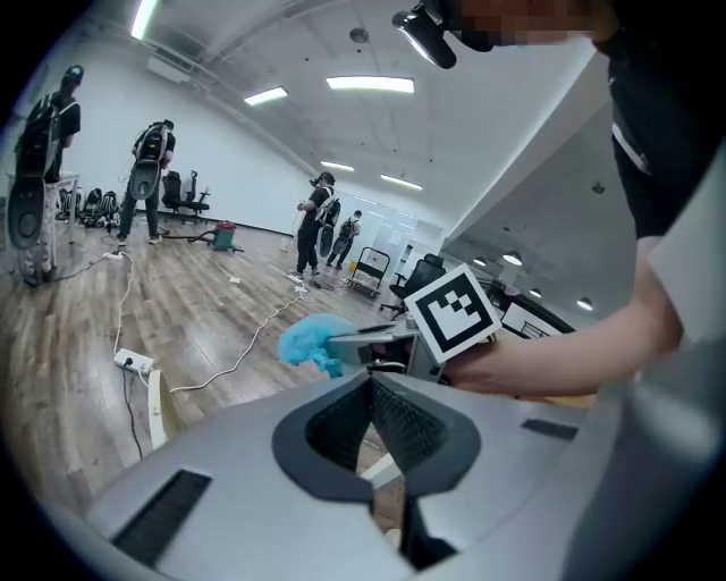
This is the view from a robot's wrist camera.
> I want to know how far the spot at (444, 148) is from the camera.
roughly 294.5 cm
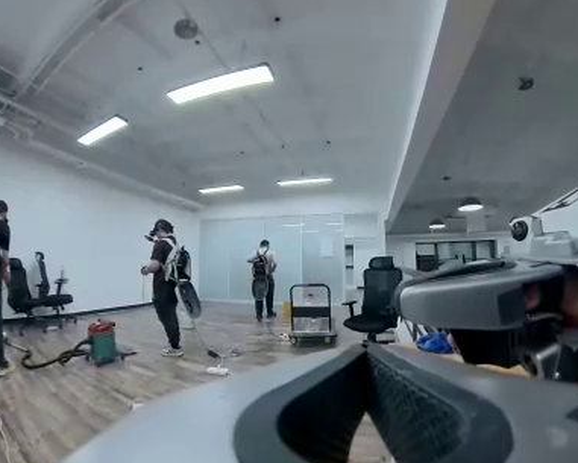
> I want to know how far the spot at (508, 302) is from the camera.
roughly 8.3 cm
